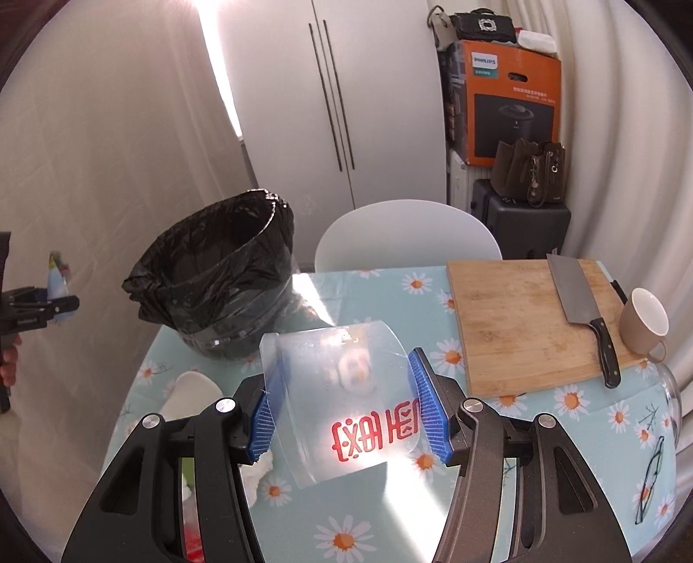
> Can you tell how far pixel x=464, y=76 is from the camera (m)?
The camera is separated from pixel x=464, y=76 by 0.657 m.
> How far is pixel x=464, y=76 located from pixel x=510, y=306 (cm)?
Pixel x=464, y=76 and pixel x=510, y=306 sit about 86.2 cm from each other.
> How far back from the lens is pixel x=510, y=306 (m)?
In this image, the depth of pixel x=510, y=306 is roughly 0.357 m.
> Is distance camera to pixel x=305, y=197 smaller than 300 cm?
yes
